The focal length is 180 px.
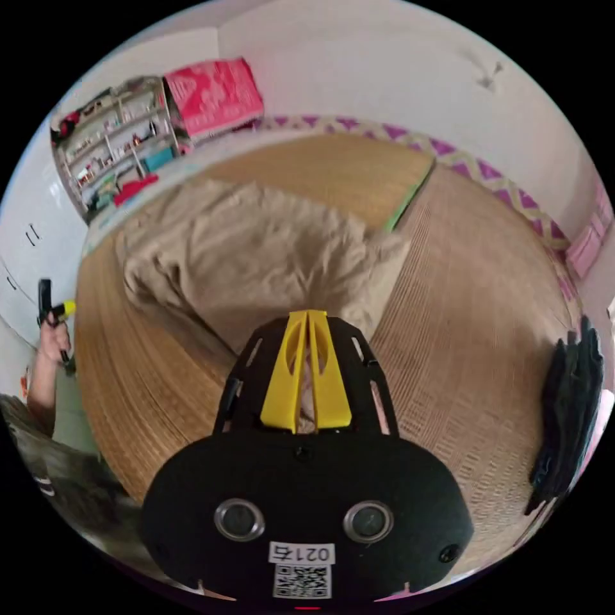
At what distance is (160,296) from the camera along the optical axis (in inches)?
12.06

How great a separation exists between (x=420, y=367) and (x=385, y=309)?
0.127 metres

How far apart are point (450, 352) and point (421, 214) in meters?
0.512

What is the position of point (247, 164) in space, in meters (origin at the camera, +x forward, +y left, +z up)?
(0.789, 0.356, 0.844)

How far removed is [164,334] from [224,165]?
114.9 cm

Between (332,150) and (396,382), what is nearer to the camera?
(396,382)

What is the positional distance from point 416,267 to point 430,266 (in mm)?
51

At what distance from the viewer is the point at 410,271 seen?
0.381 meters

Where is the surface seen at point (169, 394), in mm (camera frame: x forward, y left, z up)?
(237, 243, -141)

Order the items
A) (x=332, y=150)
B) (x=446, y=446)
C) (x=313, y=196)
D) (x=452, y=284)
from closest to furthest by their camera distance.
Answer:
(x=446, y=446), (x=452, y=284), (x=313, y=196), (x=332, y=150)

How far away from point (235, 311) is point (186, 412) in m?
0.191

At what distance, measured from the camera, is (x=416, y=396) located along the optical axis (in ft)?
0.834

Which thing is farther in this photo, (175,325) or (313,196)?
(313,196)

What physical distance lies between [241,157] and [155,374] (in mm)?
1360

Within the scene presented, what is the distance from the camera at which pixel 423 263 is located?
0.397 m

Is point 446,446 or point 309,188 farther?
point 309,188

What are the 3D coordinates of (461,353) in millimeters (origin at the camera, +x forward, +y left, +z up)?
(285, -309, -82)

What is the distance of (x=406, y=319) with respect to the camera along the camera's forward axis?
0.319 metres

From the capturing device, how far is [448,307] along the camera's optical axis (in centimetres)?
33.7

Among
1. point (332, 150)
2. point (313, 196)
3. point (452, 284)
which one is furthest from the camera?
point (332, 150)

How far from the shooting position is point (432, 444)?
0.214 metres

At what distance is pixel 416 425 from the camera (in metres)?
0.233

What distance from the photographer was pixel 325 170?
26.86 inches
